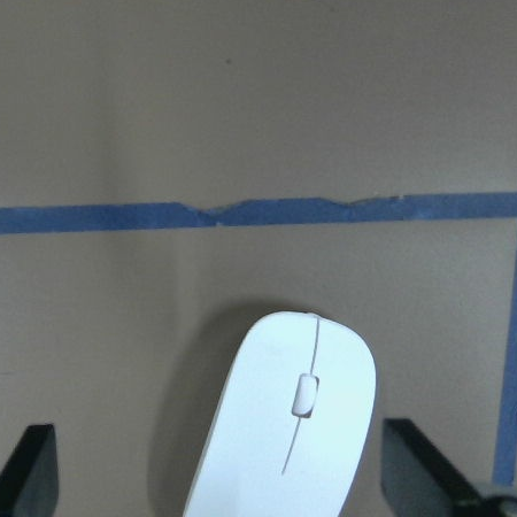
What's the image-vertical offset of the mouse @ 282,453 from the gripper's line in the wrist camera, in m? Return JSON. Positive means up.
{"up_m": -0.022}
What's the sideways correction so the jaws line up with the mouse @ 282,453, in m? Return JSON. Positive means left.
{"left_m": -0.027}
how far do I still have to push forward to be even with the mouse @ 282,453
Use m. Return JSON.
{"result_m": 0.033}
